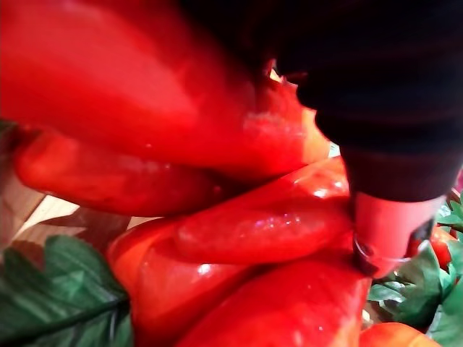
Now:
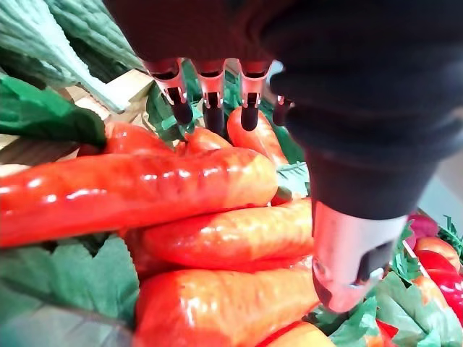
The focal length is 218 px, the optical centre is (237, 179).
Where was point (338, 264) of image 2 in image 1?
moved
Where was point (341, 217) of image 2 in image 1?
moved
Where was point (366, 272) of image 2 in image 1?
on the gripper
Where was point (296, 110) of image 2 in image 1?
on the gripper
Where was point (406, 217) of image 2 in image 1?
moved
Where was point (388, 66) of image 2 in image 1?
on the gripper
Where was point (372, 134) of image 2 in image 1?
on the gripper
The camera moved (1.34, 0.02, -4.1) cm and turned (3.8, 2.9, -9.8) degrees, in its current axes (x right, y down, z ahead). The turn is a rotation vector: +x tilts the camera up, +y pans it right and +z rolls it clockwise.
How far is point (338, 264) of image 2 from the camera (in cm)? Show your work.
Same point in image 1: it moved, so can't triangulate
Depth ≈ 7.9 cm
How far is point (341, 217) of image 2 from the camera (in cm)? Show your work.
Same point in image 1: it moved, so can't triangulate
Depth ≈ 7.1 cm
